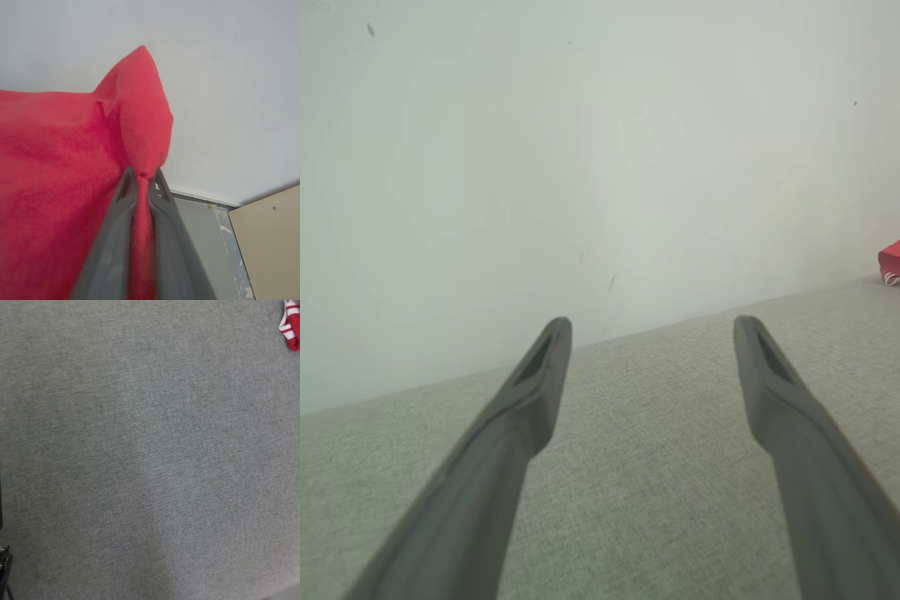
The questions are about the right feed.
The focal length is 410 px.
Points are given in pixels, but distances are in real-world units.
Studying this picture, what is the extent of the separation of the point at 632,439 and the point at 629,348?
11.1 cm

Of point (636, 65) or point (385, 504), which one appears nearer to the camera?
point (385, 504)

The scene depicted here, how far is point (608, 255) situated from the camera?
0.476 m

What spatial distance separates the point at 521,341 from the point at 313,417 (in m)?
0.224

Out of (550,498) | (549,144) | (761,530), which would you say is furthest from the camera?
(549,144)

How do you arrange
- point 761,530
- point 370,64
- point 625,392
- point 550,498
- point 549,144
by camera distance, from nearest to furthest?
point 761,530 < point 550,498 < point 625,392 < point 370,64 < point 549,144

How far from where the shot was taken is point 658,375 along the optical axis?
0.247 metres

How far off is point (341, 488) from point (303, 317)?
0.254 meters

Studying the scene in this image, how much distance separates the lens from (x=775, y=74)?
19.72 inches

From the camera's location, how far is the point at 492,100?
0.391 m

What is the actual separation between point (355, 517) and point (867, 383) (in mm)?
257

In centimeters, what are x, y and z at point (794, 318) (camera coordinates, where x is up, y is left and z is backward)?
(-1.6, -16.4, -32.4)

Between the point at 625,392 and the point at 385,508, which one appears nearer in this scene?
the point at 385,508

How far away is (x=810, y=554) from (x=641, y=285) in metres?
0.449

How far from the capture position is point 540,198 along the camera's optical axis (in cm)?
43.0

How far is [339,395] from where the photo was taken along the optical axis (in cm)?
40.0

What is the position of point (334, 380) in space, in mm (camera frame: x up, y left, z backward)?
(-76, 248, -396)

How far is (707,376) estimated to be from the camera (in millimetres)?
238

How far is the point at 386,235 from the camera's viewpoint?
1.264ft

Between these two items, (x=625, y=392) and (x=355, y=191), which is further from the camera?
(x=355, y=191)

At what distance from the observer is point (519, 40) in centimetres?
38.5

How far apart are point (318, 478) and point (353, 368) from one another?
0.238 metres

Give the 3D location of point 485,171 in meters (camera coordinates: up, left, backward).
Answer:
(0.123, 0.109, -0.404)
